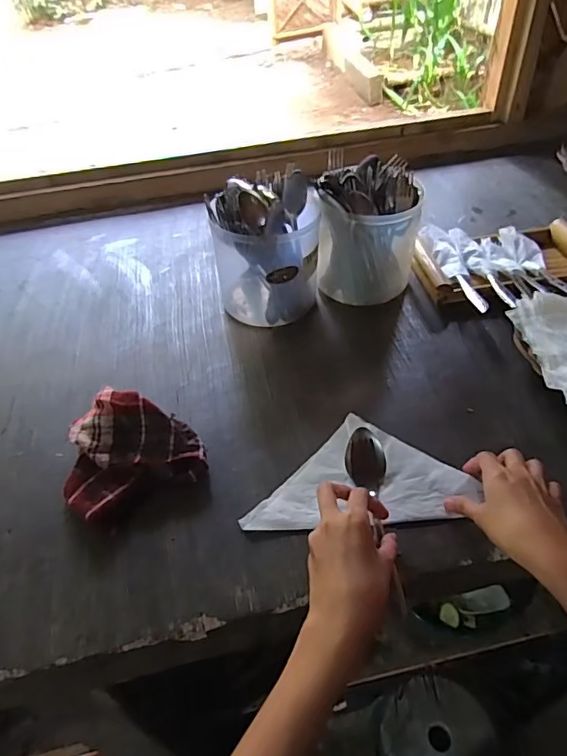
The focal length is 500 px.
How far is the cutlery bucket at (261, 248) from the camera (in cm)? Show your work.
Edge pixels: (265, 177), (263, 327)
Physical size ≈ 19.9 cm
Size in the image = sqrt((265 - 263)^2 + (327 - 177)^2) = 150 px
Distance = focal length * physical size / size in the image = 500 * 19.9 / 150 = 66.3 cm
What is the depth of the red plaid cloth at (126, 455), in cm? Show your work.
Edge pixels: (69, 473), (208, 473)
Physical size ≈ 14.1 cm
Size in the image = 208 - 69 = 139 px
Distance = focal length * physical size / size in the image = 500 * 14.1 / 139 = 50.7 cm
